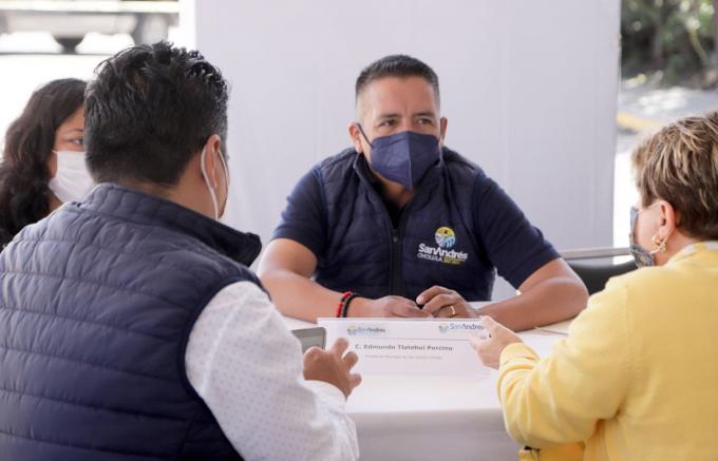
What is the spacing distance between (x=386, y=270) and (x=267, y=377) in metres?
1.51

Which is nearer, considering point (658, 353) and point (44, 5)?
point (658, 353)

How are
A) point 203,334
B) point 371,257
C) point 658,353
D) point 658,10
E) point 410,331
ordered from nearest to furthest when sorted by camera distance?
point 203,334
point 658,353
point 410,331
point 371,257
point 658,10

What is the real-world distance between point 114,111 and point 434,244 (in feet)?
4.86

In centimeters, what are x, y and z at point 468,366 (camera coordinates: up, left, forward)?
(-30, -24, 211)

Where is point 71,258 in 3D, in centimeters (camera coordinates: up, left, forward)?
(-4, 44, 147)

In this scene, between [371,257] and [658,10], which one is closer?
[371,257]

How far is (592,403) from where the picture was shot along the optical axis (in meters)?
1.67

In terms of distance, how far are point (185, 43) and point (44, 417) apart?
9.27 feet

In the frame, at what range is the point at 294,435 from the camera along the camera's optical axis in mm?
1428

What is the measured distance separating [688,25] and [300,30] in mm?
9983

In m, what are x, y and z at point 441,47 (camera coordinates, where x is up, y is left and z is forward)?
(0.78, -0.35, 4.11)

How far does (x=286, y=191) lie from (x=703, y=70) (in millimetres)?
10672

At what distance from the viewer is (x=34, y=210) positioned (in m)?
2.69

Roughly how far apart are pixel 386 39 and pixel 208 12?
2.47ft

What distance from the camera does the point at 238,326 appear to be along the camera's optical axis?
137 cm

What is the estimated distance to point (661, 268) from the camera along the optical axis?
1.68 meters

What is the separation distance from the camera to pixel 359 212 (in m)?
2.92

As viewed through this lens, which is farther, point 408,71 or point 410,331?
point 408,71

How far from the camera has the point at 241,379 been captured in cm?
137

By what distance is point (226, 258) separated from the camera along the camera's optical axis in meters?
1.45

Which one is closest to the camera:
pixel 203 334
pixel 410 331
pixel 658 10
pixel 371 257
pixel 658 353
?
pixel 203 334

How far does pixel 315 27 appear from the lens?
3.98m
